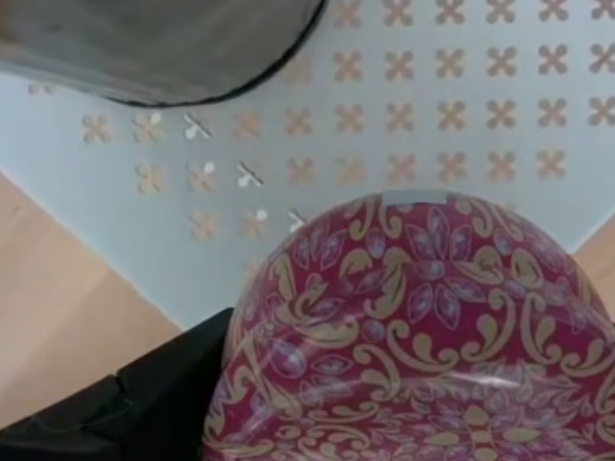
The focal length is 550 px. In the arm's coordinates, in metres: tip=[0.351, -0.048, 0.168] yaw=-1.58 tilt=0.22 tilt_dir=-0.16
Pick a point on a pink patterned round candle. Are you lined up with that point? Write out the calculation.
Pink patterned round candle: pixel (435, 409)
Where the gripper would land: (405, 333)
Error right in the picture ≈ -0.001 m
Error up in the picture ≈ 0.002 m
Picture right, in the arm's axes = (cos(yaw), sin(yaw)) = (cos(-1.58), sin(-1.58)) = (-0.009, -1.000)
Picture up, in the arm's axes = (-sin(yaw), cos(yaw)) = (1.000, -0.009)
Move = error right * picture right + error up * picture up = -0.001 * (-0.009, -1.000) + 0.002 * (1.000, -0.009) = (0.002, 0.001) m
Target = tip + move = (0.351, -0.048) + (0.002, 0.001) = (0.353, -0.047) m
Length of the move = sqrt(0.002^2 + 0.001^2) = 0.002 m
Lined up (within 0.02 m)? 0.002 < 0.02, so yes
